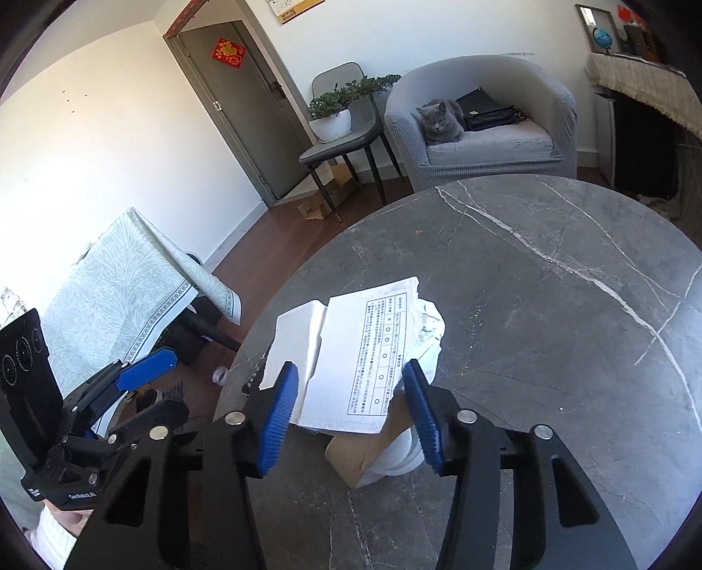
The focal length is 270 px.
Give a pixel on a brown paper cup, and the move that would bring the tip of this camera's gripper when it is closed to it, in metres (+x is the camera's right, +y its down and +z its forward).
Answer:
(355,456), offset (0.001, 0.032, -0.029)

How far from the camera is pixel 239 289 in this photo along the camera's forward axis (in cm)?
147.3

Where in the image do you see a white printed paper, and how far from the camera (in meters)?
[368, 350], 0.122 meters

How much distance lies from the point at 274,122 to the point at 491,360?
108.30 inches

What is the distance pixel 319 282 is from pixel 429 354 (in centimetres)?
16.4

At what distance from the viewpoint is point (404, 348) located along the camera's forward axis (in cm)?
11.2

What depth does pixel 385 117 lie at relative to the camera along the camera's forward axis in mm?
794

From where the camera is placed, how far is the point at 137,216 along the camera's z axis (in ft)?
1.539

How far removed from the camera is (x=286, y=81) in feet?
4.267

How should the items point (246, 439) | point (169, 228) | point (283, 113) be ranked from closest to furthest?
point (246, 439) < point (169, 228) < point (283, 113)

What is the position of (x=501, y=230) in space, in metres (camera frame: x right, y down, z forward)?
(0.134, -0.058, 0.208)

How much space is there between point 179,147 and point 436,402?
89.57 inches

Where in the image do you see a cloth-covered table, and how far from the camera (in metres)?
(123,298), 0.459 metres

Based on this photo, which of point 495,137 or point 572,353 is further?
point 495,137

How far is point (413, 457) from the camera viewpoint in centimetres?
10.6

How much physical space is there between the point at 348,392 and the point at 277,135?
272.0 centimetres

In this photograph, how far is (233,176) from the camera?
6.471 ft

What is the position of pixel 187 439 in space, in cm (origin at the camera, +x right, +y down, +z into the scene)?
(-5.4, 4.7, 6.7)

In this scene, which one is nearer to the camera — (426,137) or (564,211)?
(564,211)

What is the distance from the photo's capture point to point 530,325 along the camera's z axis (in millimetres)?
142
